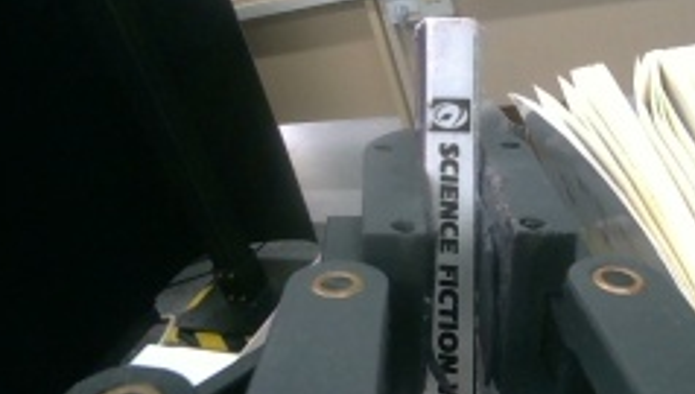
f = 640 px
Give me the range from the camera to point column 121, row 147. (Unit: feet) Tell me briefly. 5.1 ft, roughly.
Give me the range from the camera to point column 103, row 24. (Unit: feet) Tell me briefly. 4.5 ft, roughly.
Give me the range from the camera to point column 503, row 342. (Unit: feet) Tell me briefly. 0.3 ft, roughly.
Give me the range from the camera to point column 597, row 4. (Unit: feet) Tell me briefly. 4.3 ft, roughly.
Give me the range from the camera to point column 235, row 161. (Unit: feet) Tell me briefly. 5.3 ft, roughly.
